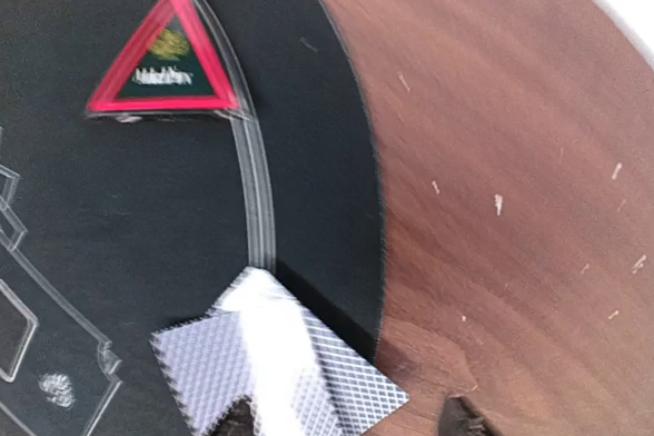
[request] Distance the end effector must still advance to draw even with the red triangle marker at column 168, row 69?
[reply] 8.0 cm
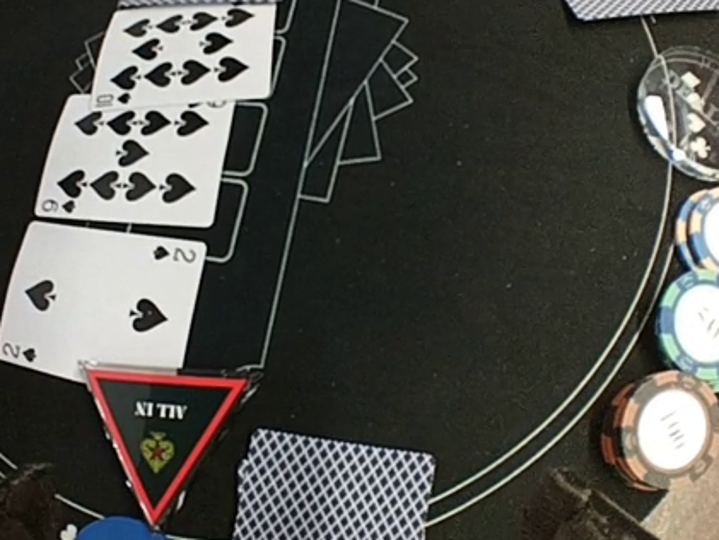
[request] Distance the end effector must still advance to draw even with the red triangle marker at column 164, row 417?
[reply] 7.7 cm
